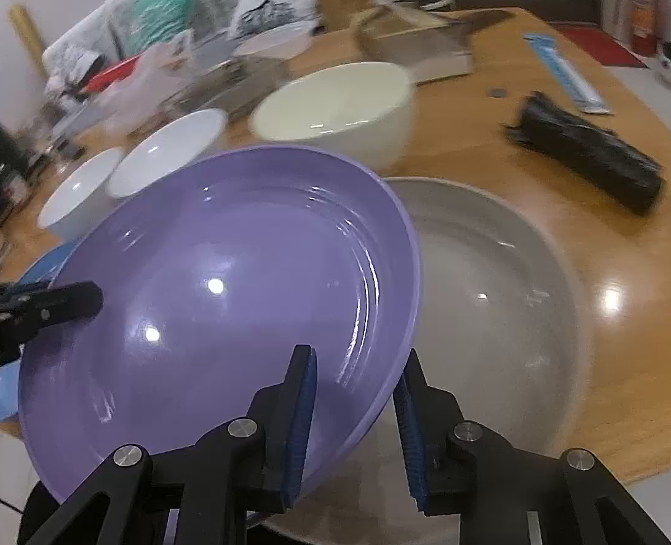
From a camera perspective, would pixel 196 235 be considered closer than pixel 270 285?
No

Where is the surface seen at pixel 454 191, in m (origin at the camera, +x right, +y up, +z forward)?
(0.068, 0.046, 0.206)

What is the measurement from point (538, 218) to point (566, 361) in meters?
0.112

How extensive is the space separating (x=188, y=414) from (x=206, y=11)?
1850 millimetres

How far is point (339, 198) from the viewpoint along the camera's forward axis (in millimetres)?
174

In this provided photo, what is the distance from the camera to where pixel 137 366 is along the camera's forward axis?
16.7 centimetres

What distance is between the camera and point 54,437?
0.418 feet

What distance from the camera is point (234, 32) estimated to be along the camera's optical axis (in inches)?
50.29

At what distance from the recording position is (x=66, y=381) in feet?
0.490

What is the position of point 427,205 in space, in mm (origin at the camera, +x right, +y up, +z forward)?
(54, 39, 216)

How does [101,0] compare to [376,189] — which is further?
[101,0]

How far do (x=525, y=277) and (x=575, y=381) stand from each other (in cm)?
6.6

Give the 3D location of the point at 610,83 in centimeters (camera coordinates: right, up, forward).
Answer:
(29.0, 19.9, 28.5)

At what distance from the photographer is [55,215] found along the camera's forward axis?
335 mm

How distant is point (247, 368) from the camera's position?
0.501 ft

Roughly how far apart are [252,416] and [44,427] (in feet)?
0.430

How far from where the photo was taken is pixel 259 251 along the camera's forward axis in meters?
0.184

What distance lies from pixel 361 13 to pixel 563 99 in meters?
0.276

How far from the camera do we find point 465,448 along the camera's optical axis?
0.070 m

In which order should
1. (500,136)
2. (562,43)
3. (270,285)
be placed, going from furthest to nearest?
(562,43) > (500,136) > (270,285)

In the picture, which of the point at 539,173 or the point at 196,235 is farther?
the point at 539,173

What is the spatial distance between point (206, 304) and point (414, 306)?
11.0 centimetres

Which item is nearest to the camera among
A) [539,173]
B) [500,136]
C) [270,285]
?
[270,285]
